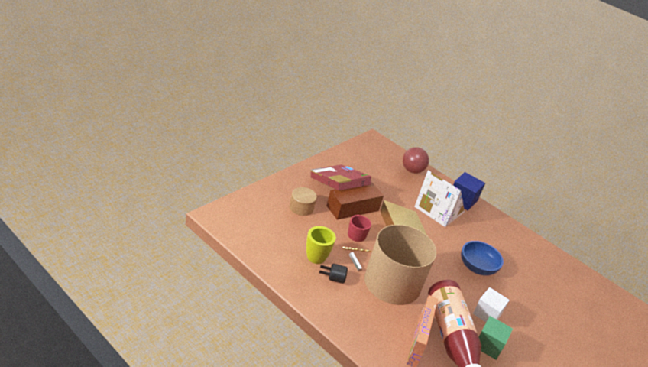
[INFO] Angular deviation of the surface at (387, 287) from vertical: 0 degrees
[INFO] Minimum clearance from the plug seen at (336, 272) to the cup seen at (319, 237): 0.011 metres
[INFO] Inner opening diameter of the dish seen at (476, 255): 0.070 metres
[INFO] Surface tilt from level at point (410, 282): 90 degrees
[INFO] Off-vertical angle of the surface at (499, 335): 89 degrees
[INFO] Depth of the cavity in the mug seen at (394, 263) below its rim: 0.085 metres
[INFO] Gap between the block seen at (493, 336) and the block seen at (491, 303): 0.022 metres
